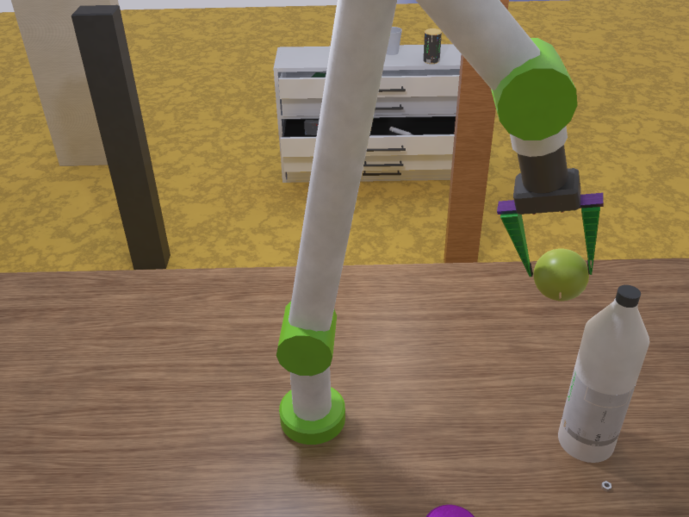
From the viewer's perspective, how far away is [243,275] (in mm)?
1501

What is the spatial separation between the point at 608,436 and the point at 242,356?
0.64m

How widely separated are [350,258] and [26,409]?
60.57 inches

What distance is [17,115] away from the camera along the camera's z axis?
12.005ft

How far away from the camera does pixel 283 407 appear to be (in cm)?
115.7

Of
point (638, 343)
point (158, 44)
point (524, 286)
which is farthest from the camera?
point (158, 44)

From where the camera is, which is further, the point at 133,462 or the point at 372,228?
the point at 372,228

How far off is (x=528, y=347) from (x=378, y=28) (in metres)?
0.76

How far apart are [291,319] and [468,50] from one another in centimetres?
46.8

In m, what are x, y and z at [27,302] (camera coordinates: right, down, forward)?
(-0.651, 0.091, 1.439)

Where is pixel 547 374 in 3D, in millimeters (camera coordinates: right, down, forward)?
(363, 208, 1254)

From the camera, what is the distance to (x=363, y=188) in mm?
3014

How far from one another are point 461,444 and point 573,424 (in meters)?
0.18

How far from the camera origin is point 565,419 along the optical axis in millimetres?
1100

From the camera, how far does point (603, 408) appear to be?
1.03 m

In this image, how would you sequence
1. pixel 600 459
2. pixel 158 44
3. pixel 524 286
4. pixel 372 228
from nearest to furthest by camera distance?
1. pixel 600 459
2. pixel 524 286
3. pixel 372 228
4. pixel 158 44

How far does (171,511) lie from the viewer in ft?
3.42

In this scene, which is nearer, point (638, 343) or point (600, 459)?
point (638, 343)

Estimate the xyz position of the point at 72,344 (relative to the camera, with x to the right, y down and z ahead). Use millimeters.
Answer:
(-519, 164, 1337)

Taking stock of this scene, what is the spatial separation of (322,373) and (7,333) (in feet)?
2.25

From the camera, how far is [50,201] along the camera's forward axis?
2.97 meters

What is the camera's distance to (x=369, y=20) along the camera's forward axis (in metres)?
0.74

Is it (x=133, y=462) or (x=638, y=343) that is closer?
(x=638, y=343)
